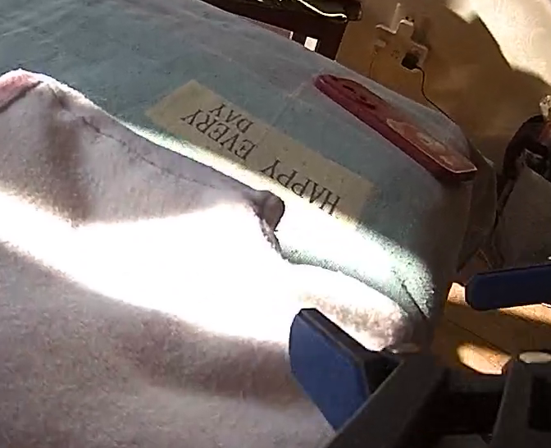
### If you stretched a string from the point at column 425, row 162 straight to the point at column 544, row 285, how long would it be?
Approx. 238 mm

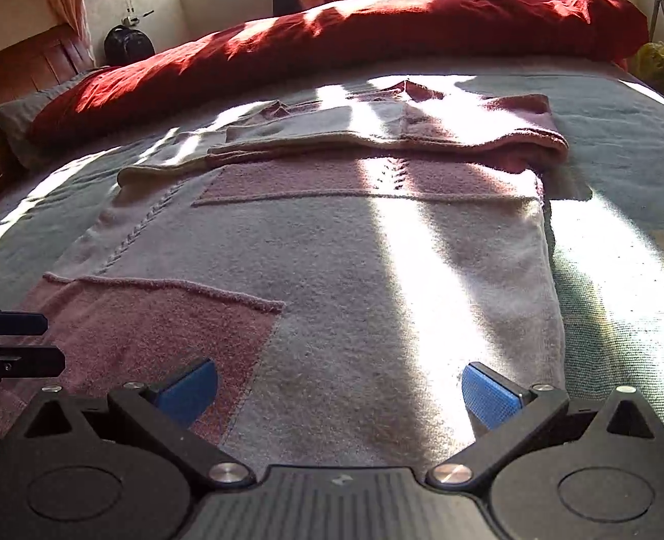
### If you stretched a string from the point at column 499, row 57 straight to the point at column 179, row 320, how long would it be?
Approx. 715 mm

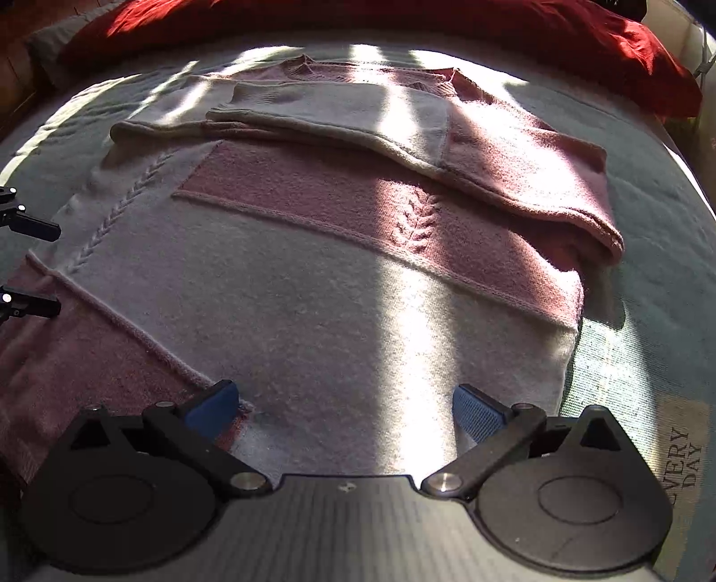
### If you stretched a string from the point at column 164, row 430 straight to the point at column 212, row 109, how long would it be?
Approx. 297 mm

